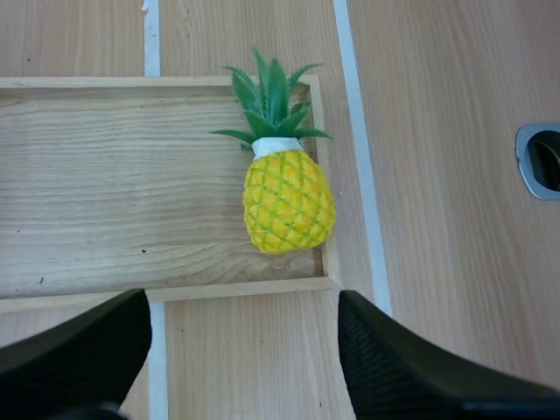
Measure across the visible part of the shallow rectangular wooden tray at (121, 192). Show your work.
True size ≈ 15.7 cm
Edge pixels: (167, 78), (168, 299)
Size in the image = √((168 - 167)² + (299 - 78)²) = 221 px
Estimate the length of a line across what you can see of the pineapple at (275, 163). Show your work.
True size ≈ 12.4 cm
Edge pixels: (260, 54), (288, 250)
Size in the image = √((288 - 260)² + (250 - 54)²) = 198 px
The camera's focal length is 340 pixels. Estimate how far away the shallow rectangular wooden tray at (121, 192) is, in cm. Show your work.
Depth = focal length × true size / size in the image = 340 × 15.7 / 221 = 24.2 cm
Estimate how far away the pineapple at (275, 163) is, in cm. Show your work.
Depth = focal length × true size / size in the image = 340 × 12.4 / 198 = 21.3 cm
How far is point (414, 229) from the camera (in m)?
0.268
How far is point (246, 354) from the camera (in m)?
0.238
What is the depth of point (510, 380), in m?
0.059
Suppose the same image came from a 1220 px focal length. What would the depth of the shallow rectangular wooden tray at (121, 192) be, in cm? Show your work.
Depth = focal length × true size / size in the image = 1220 × 15.7 / 221 = 86.7 cm
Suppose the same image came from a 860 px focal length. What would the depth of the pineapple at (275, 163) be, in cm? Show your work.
Depth = focal length × true size / size in the image = 860 × 12.4 / 198 = 53.9 cm
